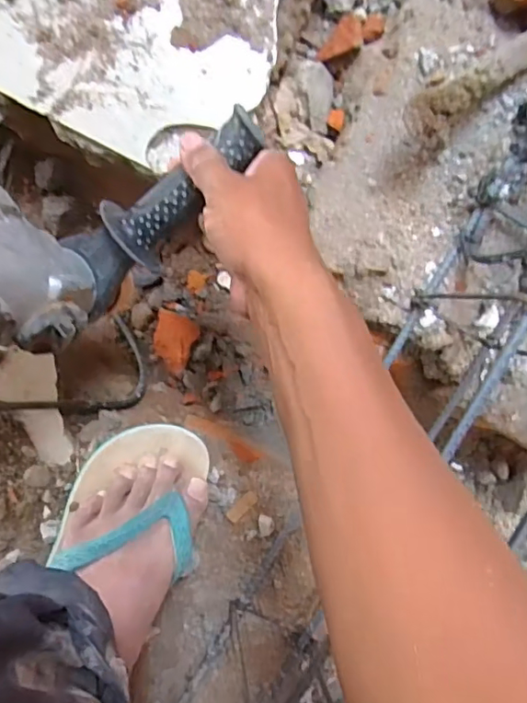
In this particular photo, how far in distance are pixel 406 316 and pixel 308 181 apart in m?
0.161

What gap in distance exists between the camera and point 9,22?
466 millimetres

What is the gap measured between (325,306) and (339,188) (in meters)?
0.261

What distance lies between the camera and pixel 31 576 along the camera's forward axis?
0.308m

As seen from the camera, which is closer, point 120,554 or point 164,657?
point 120,554

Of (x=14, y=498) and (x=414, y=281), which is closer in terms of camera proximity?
(x=14, y=498)

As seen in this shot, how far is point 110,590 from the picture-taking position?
1.466ft

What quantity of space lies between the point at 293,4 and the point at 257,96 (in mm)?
95

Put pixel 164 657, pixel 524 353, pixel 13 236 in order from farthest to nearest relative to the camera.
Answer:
pixel 524 353 > pixel 164 657 > pixel 13 236

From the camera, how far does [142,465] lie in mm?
491

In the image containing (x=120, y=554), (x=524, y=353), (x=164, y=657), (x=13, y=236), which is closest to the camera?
(x=13, y=236)

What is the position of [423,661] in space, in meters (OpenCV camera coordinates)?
(0.066, 0.128, 0.219)

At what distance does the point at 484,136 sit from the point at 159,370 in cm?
40.1

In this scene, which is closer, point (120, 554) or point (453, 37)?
point (120, 554)

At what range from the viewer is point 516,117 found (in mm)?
531

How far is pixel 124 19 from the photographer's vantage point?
1.564 feet

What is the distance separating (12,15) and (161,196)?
226 millimetres

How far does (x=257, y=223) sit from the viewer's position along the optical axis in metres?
0.328

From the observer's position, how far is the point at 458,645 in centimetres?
21.7

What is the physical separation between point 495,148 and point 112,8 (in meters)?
0.364

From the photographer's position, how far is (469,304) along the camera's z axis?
21.54 inches

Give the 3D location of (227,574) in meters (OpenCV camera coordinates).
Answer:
(-0.037, 0.226, 0.533)

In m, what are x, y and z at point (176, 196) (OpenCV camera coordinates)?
(-0.064, -0.112, 0.400)
